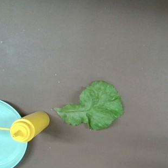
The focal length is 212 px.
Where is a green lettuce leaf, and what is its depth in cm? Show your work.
Pixel: (96, 106)
Edges: (70, 124), (117, 92)
Size in the image = sqrt((117 - 70)**2 + (124 - 92)**2) = 57 px
True size ~ 14.7 cm
Depth = focal length * true size / size in the image = 212 * 14.7 / 57 = 54.7 cm
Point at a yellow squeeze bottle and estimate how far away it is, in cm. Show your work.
Pixel: (30, 126)
Edges: (22, 117), (36, 134)
Size in the image = sqrt((36 - 22)**2 + (134 - 117)**2) = 22 px
True size ~ 4.5 cm
Depth = focal length * true size / size in the image = 212 * 4.5 / 22 = 43.4 cm
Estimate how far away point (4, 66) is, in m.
0.537
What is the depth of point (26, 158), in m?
0.564
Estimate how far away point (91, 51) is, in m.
0.538
